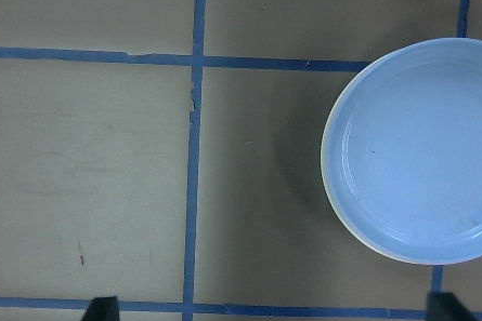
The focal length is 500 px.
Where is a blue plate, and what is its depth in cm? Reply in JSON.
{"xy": [442, 145], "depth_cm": 47.6}
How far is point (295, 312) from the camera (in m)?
0.498
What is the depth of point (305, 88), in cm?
47.3
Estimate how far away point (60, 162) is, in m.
0.477
